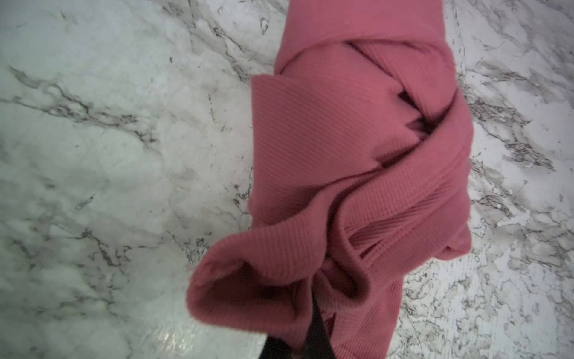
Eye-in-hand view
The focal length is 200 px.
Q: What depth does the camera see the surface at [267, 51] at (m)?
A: 0.175
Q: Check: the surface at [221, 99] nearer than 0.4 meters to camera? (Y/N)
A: Y
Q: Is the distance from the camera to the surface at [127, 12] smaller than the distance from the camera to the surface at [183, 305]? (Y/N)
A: N
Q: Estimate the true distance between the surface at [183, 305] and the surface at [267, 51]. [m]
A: 0.192
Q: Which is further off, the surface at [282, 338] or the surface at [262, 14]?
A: surface at [262, 14]
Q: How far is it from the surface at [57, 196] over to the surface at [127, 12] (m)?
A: 0.136
